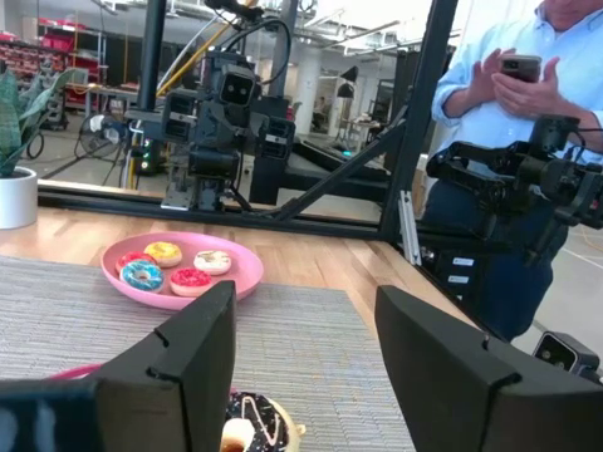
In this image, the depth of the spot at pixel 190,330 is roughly 7.7 centimetres.
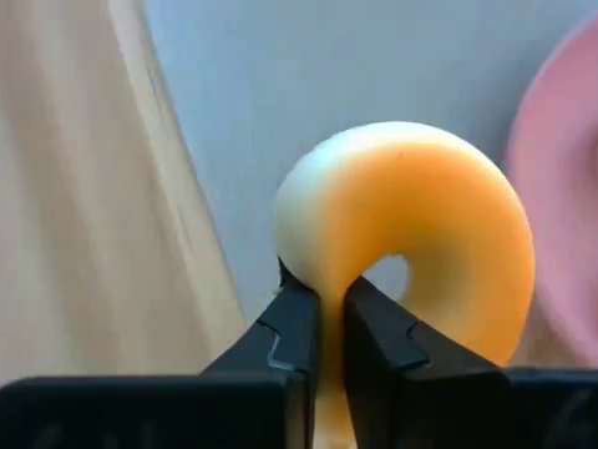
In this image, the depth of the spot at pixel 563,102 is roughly 18.5 centimetres.
